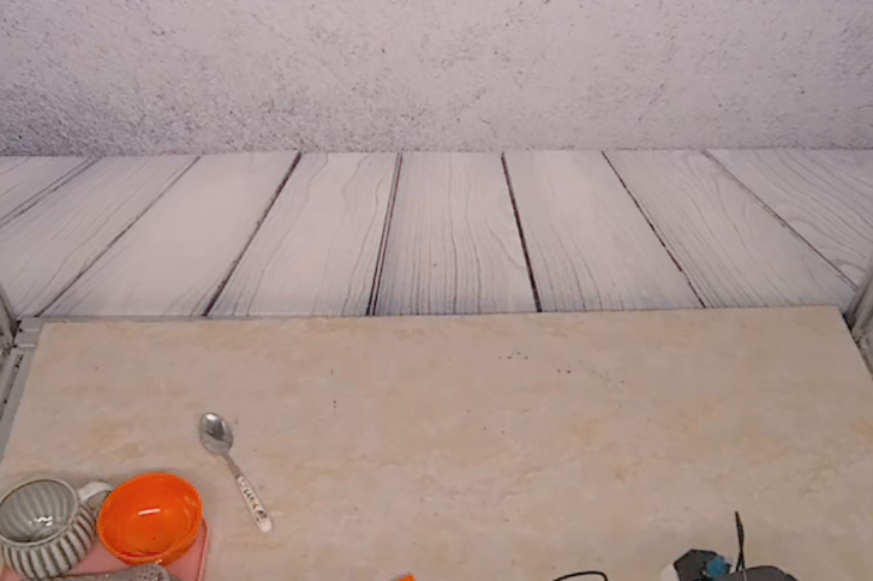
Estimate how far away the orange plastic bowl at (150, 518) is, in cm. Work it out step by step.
Physical span ≈ 11.2 cm
Edges: (102, 542), (198, 494)
Span in the image = √((198 − 102)² + (542 − 494)²) = 107 px
Focal length ≈ 910 px
Depth = focal length × physical span ÷ span in the image = 910 × 11.2 ÷ 107 = 95.3 cm
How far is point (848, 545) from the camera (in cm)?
101.3
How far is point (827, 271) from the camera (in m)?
1.23
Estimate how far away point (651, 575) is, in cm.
78.6
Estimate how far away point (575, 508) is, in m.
1.04
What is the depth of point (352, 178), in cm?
111.0
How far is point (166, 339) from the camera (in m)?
1.23
